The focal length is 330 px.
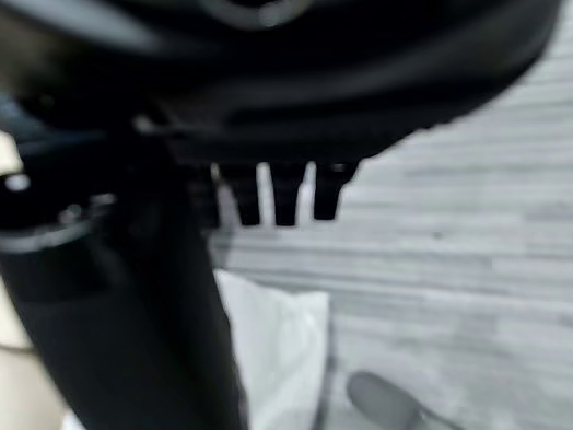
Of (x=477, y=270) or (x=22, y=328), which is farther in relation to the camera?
(x=477, y=270)

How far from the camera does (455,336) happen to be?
583 millimetres

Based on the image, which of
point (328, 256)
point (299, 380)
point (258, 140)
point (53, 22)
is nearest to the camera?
point (53, 22)

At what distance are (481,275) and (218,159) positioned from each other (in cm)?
65.5

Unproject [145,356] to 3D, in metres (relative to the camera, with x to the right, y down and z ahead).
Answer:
(-0.028, 0.028, 0.064)

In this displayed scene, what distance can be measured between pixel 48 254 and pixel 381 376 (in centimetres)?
65.4

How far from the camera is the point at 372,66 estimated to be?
0.05m

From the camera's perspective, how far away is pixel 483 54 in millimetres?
52

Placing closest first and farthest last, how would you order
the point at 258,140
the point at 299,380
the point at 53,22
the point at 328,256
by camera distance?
1. the point at 53,22
2. the point at 258,140
3. the point at 299,380
4. the point at 328,256

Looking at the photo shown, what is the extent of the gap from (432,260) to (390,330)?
157 mm

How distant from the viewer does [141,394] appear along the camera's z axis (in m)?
0.07

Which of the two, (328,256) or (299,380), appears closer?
(299,380)

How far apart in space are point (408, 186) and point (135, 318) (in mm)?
725

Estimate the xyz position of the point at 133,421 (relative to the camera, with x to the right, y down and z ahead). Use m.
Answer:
(-0.034, 0.045, 0.071)

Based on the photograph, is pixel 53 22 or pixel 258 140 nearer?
pixel 53 22

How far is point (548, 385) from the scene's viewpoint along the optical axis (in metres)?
0.51

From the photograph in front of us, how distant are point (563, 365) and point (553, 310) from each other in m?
0.09

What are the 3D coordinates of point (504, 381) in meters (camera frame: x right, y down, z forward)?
(0.355, 0.271, 0.534)

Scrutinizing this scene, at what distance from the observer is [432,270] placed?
2.087ft

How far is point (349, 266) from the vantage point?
69.4cm

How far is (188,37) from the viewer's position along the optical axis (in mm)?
46

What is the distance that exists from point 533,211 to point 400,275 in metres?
0.26

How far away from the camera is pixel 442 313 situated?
1.982 ft
